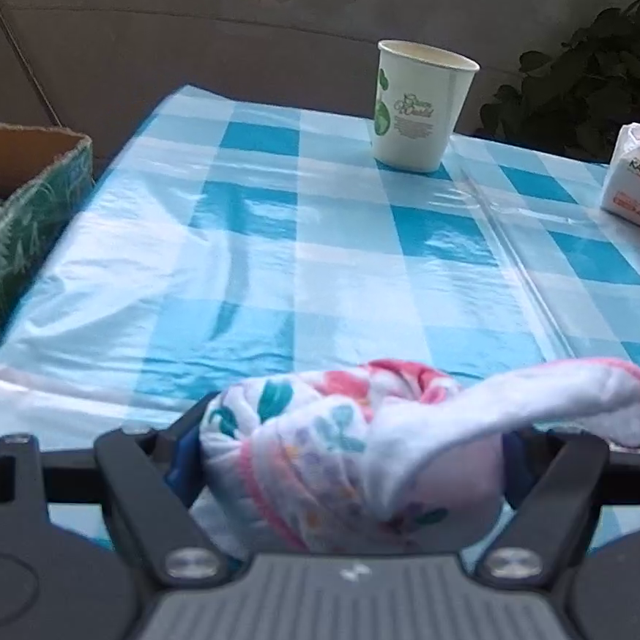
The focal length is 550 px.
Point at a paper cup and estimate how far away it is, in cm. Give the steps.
Location: (423, 83)
Endpoints: (375, 97), (457, 118)
Apparent size = √((457 - 375)² + (118 - 97)²) = 85 px
Real size ≈ 5.8 cm
Depth = focal length × real size / apparent size = 550 × 5.8 / 85 = 37.5 cm
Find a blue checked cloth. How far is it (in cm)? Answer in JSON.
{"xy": [240, 242], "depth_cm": 25.6}
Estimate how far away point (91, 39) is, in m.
0.877
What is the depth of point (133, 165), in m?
0.304
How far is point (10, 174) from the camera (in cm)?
30.2
